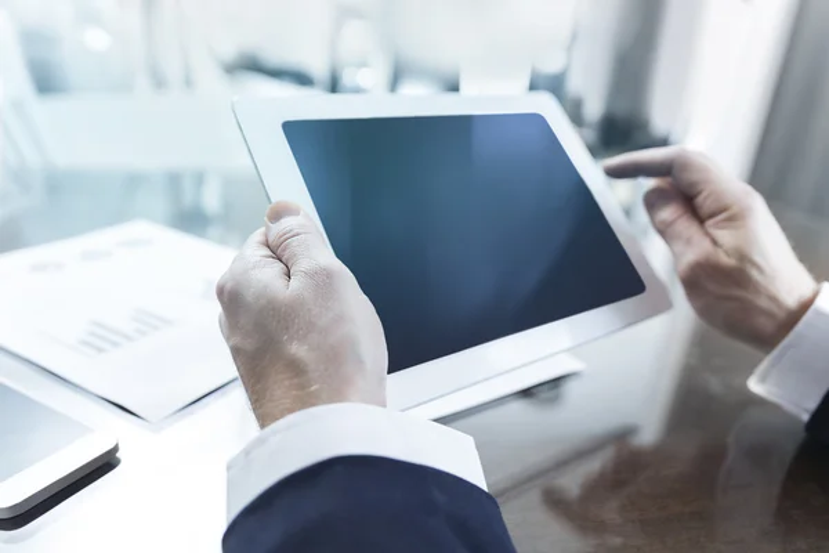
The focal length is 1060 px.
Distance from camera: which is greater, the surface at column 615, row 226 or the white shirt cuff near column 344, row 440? the surface at column 615, row 226
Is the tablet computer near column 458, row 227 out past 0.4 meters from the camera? yes
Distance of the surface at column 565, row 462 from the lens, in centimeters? 55 centimeters
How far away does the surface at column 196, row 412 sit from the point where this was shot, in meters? 0.55 meters
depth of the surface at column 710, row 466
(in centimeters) 56 centimeters
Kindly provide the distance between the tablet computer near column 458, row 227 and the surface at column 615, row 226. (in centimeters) 12 centimeters
